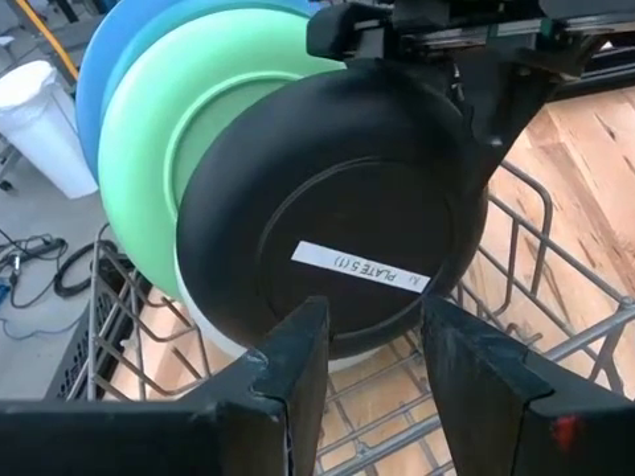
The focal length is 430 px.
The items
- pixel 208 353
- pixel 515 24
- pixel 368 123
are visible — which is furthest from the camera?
pixel 208 353

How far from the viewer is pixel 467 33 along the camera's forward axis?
0.177m

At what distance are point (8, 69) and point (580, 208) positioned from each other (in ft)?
11.035

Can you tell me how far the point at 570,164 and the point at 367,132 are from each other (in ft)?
1.134

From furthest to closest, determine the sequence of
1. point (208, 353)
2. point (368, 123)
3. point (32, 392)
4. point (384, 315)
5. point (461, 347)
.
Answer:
point (32, 392) > point (208, 353) > point (384, 315) > point (368, 123) > point (461, 347)

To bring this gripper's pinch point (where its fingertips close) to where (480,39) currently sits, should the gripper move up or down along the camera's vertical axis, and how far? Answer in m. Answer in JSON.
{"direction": "up", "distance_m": 0.102}

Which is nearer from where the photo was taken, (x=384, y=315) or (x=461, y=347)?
(x=461, y=347)

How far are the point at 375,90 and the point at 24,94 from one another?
2.469 m

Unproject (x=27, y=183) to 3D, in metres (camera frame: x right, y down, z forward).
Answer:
(-1.851, -0.351, 2.823)

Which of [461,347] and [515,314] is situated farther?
[515,314]

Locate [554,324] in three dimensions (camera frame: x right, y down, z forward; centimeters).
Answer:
(19.2, 7.0, 33.3)

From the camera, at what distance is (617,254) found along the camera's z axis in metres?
0.357

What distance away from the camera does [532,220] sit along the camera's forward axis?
0.413m

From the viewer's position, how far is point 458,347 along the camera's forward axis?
0.263 ft

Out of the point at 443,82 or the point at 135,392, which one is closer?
the point at 443,82

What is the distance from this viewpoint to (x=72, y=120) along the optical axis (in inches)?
91.99

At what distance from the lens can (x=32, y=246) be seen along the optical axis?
223.1 centimetres

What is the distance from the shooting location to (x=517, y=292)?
362mm

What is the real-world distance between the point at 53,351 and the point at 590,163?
182.9 centimetres

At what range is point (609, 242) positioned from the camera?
0.368 metres

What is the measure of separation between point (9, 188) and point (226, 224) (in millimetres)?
3269

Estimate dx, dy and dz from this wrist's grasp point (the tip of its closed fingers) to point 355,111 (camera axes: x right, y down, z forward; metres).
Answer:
(0.003, -0.082, 0.102)

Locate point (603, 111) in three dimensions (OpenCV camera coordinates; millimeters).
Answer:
(344, -152, 492)

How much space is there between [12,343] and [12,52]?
2087 mm

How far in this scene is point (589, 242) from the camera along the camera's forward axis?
37.4 centimetres

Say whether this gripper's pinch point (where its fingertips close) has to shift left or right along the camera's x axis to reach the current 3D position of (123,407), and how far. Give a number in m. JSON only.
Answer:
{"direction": "left", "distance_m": 0.032}

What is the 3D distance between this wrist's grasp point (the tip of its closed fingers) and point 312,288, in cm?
14.0
